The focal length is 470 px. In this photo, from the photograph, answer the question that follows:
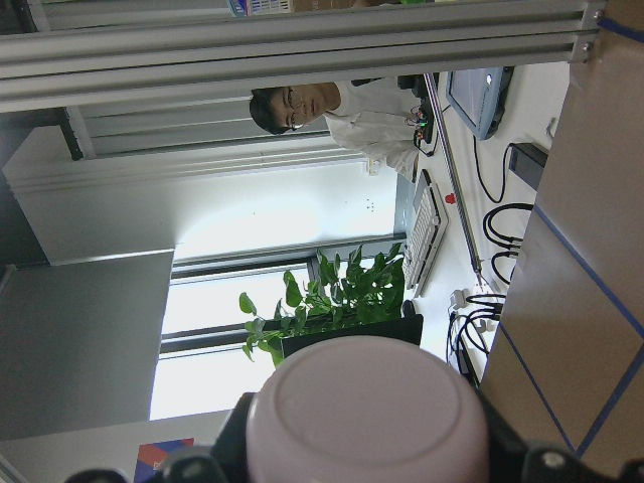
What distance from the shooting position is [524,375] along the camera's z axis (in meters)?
0.728

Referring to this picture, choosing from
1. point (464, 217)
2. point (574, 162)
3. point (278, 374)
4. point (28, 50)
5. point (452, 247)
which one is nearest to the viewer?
point (278, 374)

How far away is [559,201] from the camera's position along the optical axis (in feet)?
1.899

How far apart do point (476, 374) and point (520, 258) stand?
0.507 m

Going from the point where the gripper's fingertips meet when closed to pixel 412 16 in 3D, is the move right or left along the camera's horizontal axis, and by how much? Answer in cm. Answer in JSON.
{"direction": "right", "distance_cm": 7.1}

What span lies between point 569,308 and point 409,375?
21.51 inches

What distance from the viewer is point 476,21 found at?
0.452 metres

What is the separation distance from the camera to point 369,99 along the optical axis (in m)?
1.556

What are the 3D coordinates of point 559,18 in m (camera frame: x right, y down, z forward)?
(0.233, -0.220, 0.459)

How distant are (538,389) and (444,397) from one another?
66.3cm

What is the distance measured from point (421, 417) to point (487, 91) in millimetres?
826

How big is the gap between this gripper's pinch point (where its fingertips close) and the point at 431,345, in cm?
135.9

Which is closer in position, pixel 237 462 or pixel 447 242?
pixel 237 462

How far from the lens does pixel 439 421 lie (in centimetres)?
11.2

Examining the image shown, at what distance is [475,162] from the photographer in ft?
3.217

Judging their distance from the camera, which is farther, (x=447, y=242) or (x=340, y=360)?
(x=447, y=242)

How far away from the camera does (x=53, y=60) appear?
0.416m

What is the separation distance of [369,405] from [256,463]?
30 mm

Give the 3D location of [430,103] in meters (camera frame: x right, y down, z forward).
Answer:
(0.261, -0.341, 1.153)

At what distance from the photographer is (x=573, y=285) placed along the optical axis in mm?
576

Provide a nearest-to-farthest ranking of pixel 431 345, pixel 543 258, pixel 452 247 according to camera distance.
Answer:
pixel 543 258 < pixel 452 247 < pixel 431 345

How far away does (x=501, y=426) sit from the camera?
0.410 ft

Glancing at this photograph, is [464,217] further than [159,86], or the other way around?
[464,217]

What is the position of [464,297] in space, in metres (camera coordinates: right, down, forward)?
(0.342, 0.136, 1.141)

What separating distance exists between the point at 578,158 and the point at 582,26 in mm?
143

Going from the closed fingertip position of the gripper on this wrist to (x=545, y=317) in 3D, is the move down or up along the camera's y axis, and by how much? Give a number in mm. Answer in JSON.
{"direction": "down", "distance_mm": 47}

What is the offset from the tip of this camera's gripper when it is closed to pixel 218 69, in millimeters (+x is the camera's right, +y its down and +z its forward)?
(-110, -219, 279)
